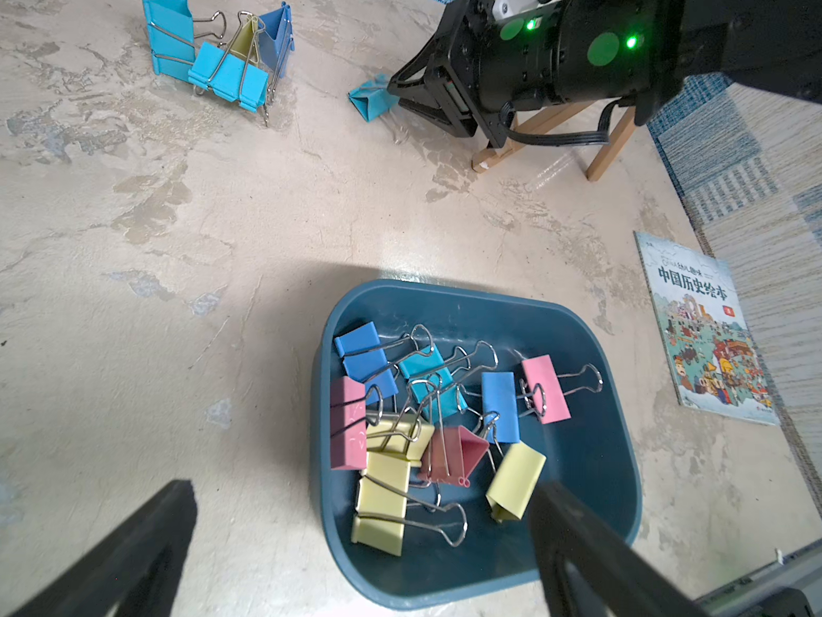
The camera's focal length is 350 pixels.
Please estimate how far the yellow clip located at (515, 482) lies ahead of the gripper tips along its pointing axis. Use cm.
About 10.9 cm
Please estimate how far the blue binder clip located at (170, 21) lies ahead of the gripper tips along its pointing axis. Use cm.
About 24.6 cm
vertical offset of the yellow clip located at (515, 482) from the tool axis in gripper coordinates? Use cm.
14.0 cm down
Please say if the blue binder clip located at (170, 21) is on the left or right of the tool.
Left
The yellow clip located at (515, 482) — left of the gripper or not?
No
